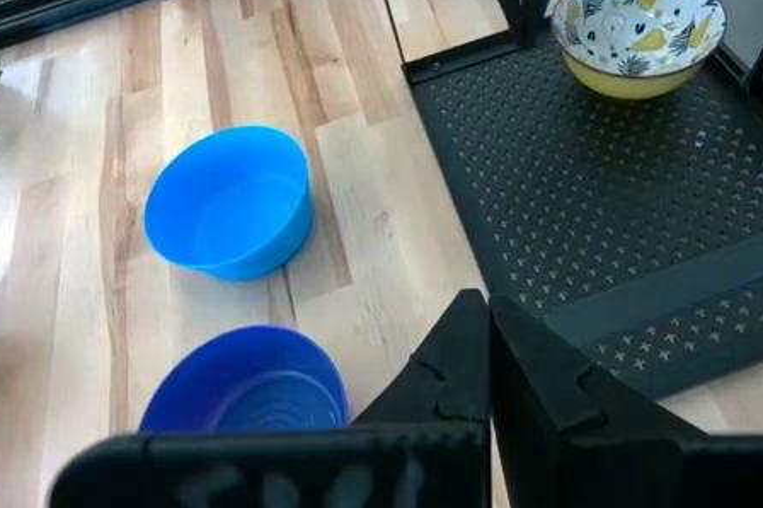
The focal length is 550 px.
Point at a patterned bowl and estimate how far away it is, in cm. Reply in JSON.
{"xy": [636, 19], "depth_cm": 44.0}
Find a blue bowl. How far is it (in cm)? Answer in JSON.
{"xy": [227, 217], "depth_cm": 42.3}
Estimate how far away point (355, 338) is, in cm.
35.9
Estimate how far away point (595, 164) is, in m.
0.399
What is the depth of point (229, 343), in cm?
32.3
